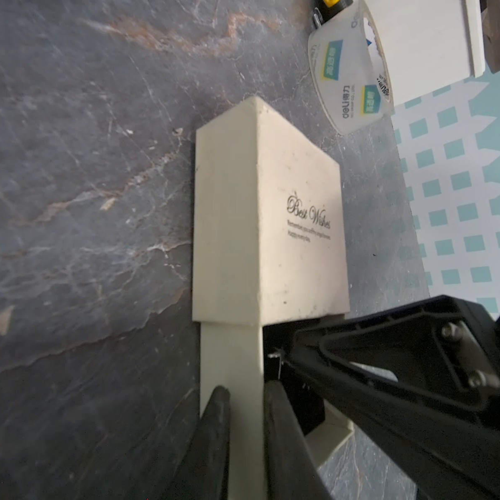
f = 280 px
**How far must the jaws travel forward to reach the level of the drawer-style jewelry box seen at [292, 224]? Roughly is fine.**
approximately 2 in

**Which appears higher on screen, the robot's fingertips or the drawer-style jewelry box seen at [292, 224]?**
the drawer-style jewelry box seen at [292, 224]

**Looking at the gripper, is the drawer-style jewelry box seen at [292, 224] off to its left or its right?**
right

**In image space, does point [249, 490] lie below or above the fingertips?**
below

